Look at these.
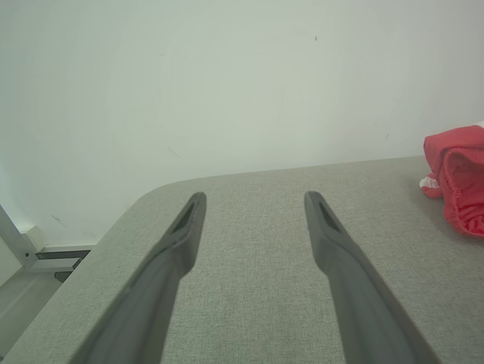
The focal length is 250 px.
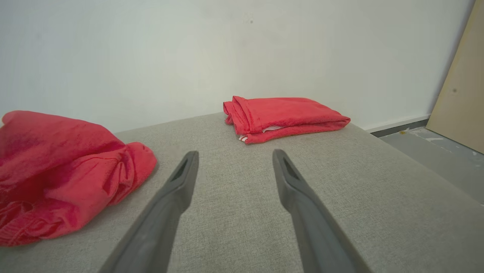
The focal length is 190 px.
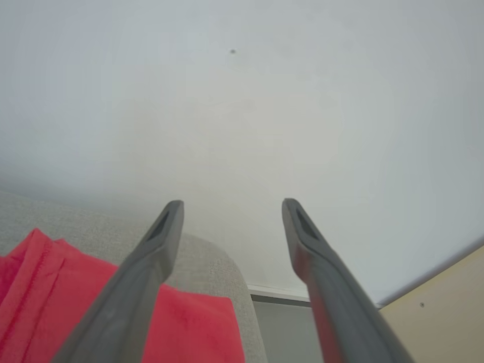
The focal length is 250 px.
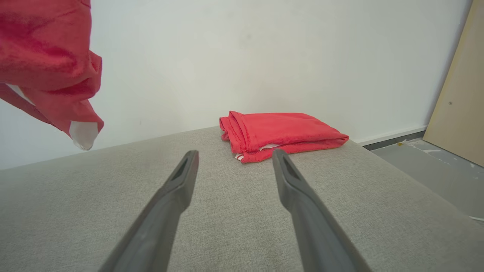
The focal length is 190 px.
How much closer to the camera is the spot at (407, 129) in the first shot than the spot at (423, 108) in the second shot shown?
239 mm
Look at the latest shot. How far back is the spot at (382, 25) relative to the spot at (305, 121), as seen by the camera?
241 mm
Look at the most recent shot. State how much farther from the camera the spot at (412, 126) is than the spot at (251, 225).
667 mm
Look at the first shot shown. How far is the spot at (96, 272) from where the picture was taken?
332 mm
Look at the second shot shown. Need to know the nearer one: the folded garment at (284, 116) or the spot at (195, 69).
the folded garment at (284, 116)
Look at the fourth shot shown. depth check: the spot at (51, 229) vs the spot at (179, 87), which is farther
the spot at (179, 87)
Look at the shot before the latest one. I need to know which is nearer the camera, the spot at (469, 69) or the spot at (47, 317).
the spot at (47, 317)
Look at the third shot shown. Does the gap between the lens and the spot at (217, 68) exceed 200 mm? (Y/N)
Y
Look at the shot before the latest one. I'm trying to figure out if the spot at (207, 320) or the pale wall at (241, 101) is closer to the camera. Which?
the spot at (207, 320)
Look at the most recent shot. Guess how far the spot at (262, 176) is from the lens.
277 mm
